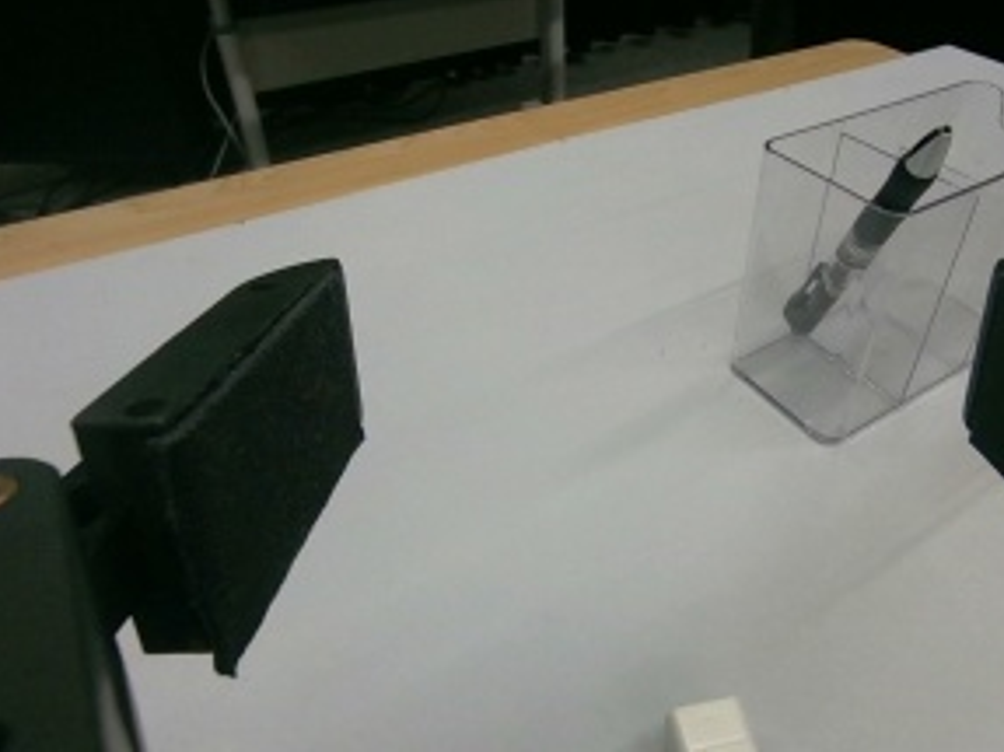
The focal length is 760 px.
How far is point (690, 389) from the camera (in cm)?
31.7
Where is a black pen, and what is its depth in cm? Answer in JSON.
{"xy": [921, 166], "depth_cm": 21.2}
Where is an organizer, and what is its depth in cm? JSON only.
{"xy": [890, 344], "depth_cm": 27.3}
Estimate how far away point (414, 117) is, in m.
2.235
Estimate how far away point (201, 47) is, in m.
1.617
